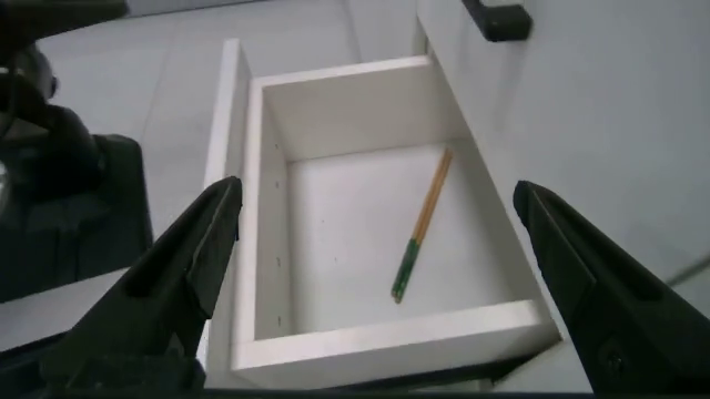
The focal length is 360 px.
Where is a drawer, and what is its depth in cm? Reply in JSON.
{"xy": [334, 142], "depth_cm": 51.2}
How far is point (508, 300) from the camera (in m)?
0.396
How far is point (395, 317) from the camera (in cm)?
39.6
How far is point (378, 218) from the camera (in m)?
0.471
